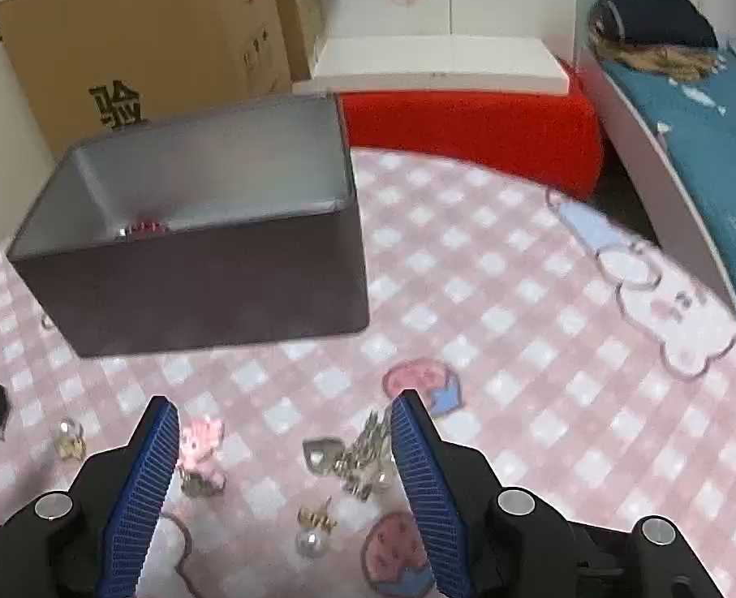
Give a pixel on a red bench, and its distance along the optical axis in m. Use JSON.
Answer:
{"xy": [466, 122], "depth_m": 1.153}

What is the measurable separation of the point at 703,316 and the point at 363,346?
16.9 cm

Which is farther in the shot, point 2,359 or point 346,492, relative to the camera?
point 2,359

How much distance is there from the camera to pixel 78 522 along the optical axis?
0.066 meters

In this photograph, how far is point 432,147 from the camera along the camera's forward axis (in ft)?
3.974

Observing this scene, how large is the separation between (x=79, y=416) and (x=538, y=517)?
19.4 centimetres

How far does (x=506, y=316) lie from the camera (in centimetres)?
21.6

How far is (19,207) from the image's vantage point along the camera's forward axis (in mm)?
805

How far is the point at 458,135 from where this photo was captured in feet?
3.873

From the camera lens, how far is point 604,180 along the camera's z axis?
56.12 inches

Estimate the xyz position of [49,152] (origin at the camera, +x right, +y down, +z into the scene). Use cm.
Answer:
(-65.8, -31.2, 86.9)

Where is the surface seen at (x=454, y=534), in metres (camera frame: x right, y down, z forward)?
(0.016, 0.039, 0.077)

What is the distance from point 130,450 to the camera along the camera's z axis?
88 mm

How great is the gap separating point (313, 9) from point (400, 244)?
1185mm

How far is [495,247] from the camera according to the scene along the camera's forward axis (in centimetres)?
24.6

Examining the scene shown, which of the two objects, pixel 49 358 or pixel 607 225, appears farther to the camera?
pixel 607 225

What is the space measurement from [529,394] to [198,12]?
2.372 feet

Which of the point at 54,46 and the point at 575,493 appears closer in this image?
the point at 575,493

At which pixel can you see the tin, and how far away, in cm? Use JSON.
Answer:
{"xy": [208, 293], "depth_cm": 18.8}
